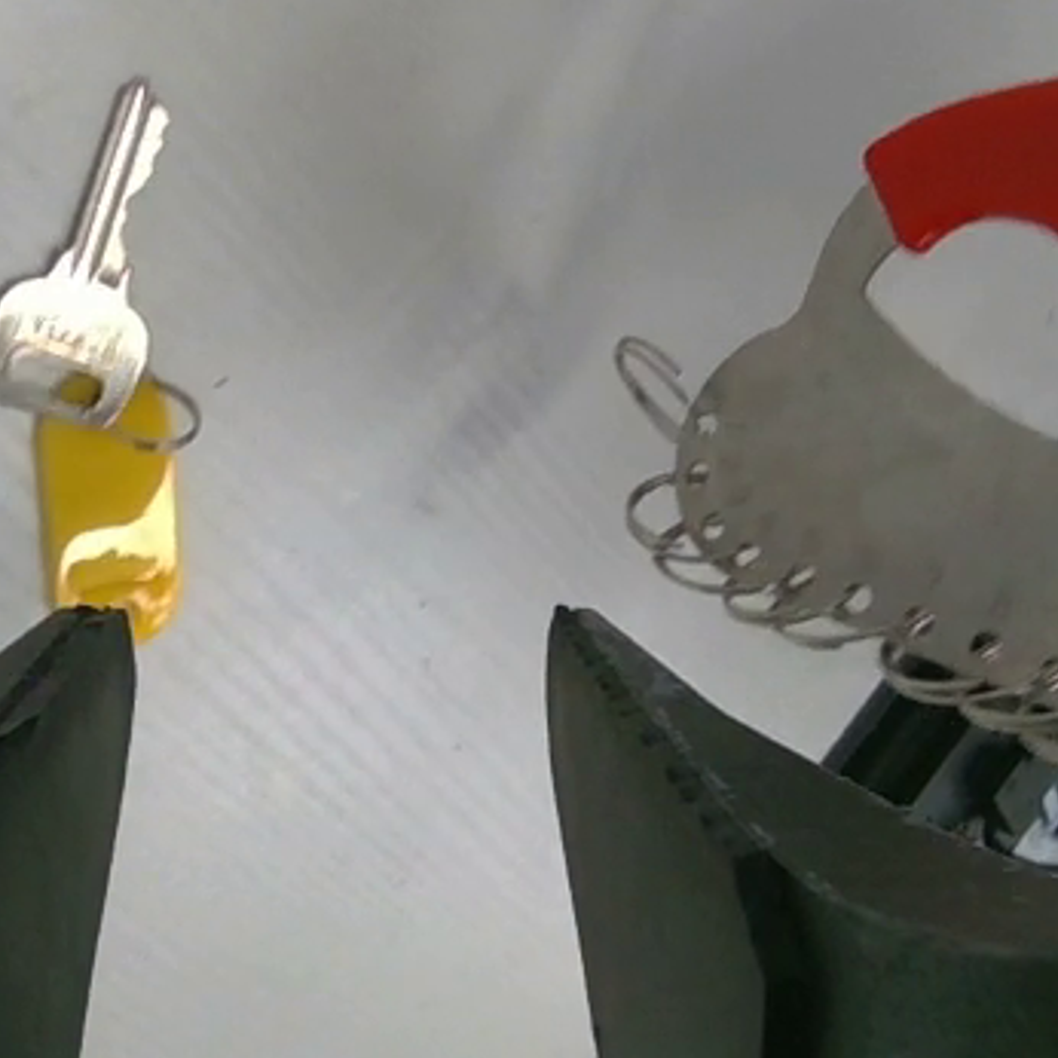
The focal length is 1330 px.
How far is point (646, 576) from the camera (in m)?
0.299
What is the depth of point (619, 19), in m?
0.249
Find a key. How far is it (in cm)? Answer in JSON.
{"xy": [65, 325], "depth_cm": 20.8}
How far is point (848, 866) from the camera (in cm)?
7.5
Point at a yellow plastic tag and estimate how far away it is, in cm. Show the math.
Position in the image: (99, 478)
Edge pixels: (42, 517), (173, 508)
Size in pixels = sqrt((173 - 42)^2 + (517 - 508)^2) = 131 px
Real size ≈ 2.2 cm
Distance = focal length * real size / size in pixels = 1330 * 2.2 / 131 = 22.3 cm
